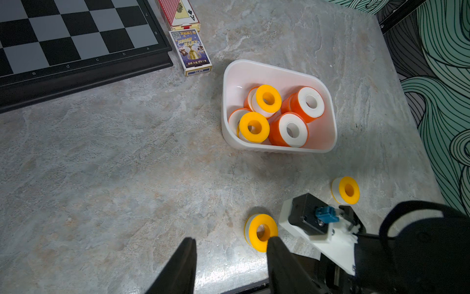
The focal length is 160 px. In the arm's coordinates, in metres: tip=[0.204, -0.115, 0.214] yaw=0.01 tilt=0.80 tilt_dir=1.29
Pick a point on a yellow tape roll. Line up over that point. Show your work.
Yellow tape roll: pixel (252, 119)
Spot straight below the gripper: (197, 214)
Gap right in the image ~ 0.090 m
Gap up in the image ~ 0.163 m
Image right, in the arm's axes = (cos(yaw), sin(yaw)) = (cos(0.01), sin(0.01)) = (1.000, 0.010)
Image up, in the arm's axes = (-sin(yaw), cos(yaw)) = (-0.010, 1.000)
Move = gap right * image right + gap up * image up = 0.090 * (1.000, 0.010) + 0.163 * (-0.010, 1.000) = (0.088, 0.164) m
Target = tip + move = (0.204, -0.115) + (0.088, 0.164) = (0.292, 0.049) m
Length of the move = sqrt(0.088**2 + 0.164**2) = 0.186 m
Lined up before moving (within 0.02 m)? 0.186 >= 0.02, so no
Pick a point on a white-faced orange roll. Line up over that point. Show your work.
White-faced orange roll: pixel (289, 130)
Spot straight below the gripper: (197, 214)
Gap right in the image ~ 0.180 m
Gap up in the image ~ 0.157 m
Image right, in the arm's axes = (cos(yaw), sin(yaw)) = (cos(0.01), sin(0.01)) = (1.000, 0.010)
Image up, in the arm's axes = (-sin(yaw), cos(yaw)) = (-0.010, 1.000)
Move = gap right * image right + gap up * image up = 0.180 * (1.000, 0.010) + 0.157 * (-0.010, 1.000) = (0.178, 0.159) m
Target = tip + move = (0.204, -0.115) + (0.178, 0.159) = (0.382, 0.044) m
Length of the move = sqrt(0.178**2 + 0.159**2) = 0.239 m
Lined up before moving (within 0.02 m)? 0.239 >= 0.02, so no
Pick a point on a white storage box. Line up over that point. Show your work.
White storage box: pixel (247, 74)
Spot straight below the gripper: (197, 214)
Gap right in the image ~ 0.083 m
Gap up in the image ~ 0.262 m
Image right, in the arm's axes = (cos(yaw), sin(yaw)) = (cos(0.01), sin(0.01)) = (1.000, 0.010)
Image up, in the arm's axes = (-sin(yaw), cos(yaw)) = (-0.010, 1.000)
Move = gap right * image right + gap up * image up = 0.083 * (1.000, 0.010) + 0.262 * (-0.010, 1.000) = (0.080, 0.263) m
Target = tip + move = (0.204, -0.115) + (0.080, 0.263) = (0.284, 0.148) m
Length of the move = sqrt(0.080**2 + 0.263**2) = 0.275 m
Lined up before moving (within 0.02 m)? 0.275 >= 0.02, so no
